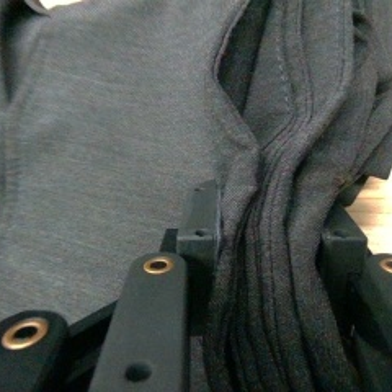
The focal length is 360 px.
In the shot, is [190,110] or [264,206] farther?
[190,110]

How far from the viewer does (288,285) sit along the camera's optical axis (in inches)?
2.81

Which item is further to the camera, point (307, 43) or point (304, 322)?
point (307, 43)

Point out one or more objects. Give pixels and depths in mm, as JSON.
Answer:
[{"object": "stacked folded layers", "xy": [276, 264], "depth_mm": 72}]

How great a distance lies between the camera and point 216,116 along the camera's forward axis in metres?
0.10

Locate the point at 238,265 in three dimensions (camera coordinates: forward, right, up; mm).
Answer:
(78, 10, -15)

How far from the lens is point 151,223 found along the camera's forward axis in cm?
10.6

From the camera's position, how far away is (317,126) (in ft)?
0.26

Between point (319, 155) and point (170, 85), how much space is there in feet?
0.21

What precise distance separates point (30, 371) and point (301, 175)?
63mm

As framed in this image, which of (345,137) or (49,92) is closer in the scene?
(345,137)

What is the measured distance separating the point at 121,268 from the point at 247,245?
44 millimetres

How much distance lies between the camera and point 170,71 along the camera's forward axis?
0.415 feet

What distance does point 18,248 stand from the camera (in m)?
0.11

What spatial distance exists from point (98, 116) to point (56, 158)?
0.02m

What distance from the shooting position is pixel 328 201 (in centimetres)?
7.5

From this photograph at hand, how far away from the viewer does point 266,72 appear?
3.73 inches

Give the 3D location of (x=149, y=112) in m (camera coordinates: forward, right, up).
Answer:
(0.123, -0.016, 0.029)
